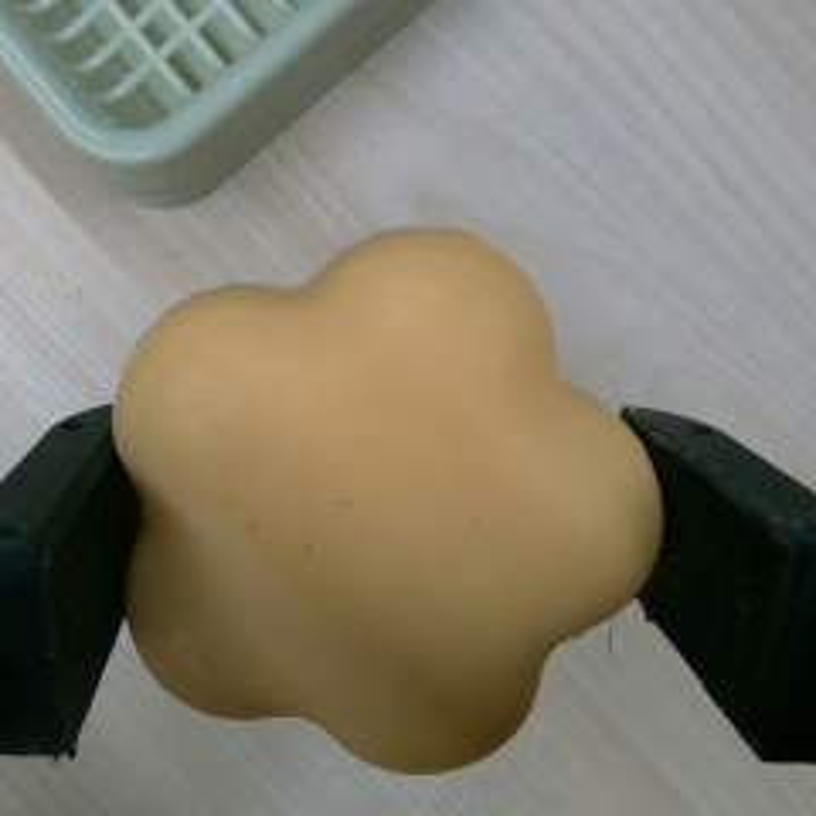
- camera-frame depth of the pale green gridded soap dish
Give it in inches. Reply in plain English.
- I'd estimate 6.5 inches.
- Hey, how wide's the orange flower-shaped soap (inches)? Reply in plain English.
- Probably around 2.2 inches.
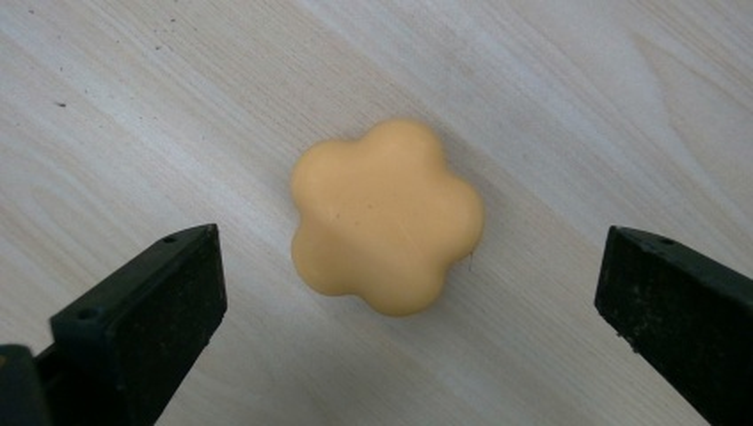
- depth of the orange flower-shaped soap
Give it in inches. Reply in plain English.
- I'd estimate 4.6 inches.
